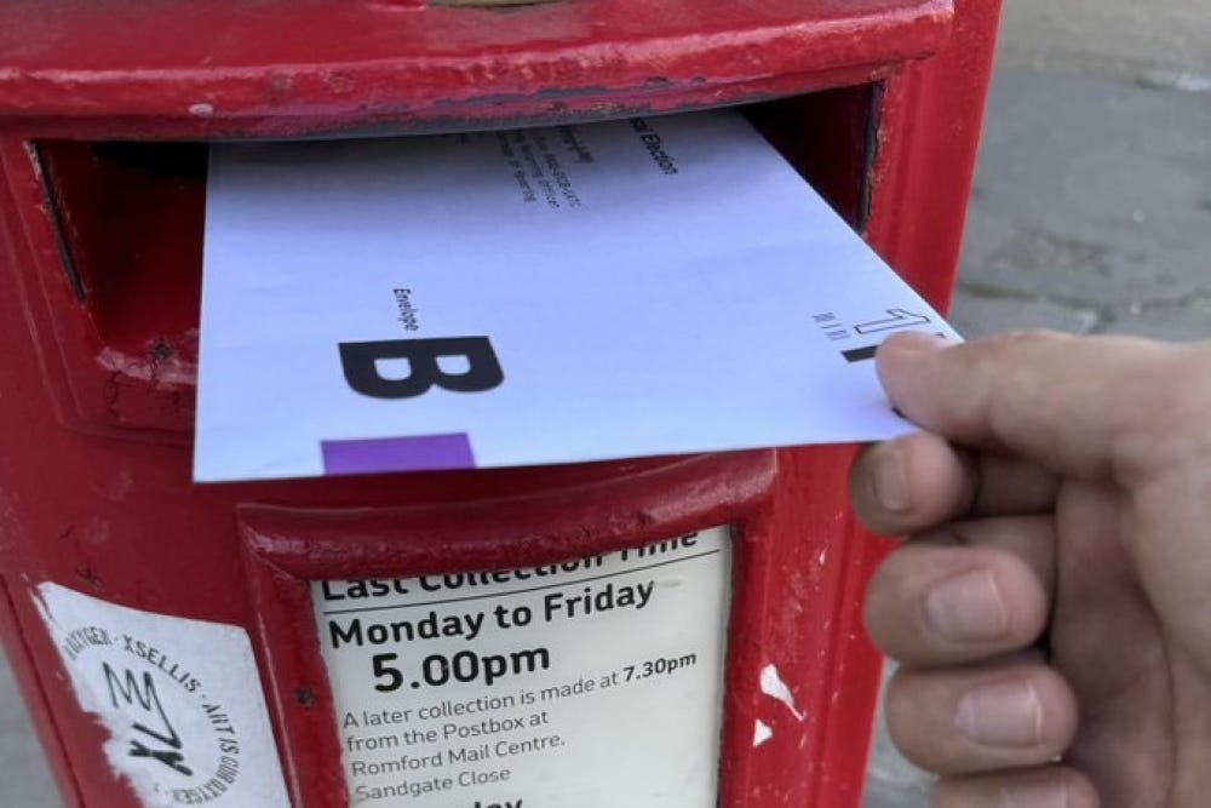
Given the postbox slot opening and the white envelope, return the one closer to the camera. The white envelope
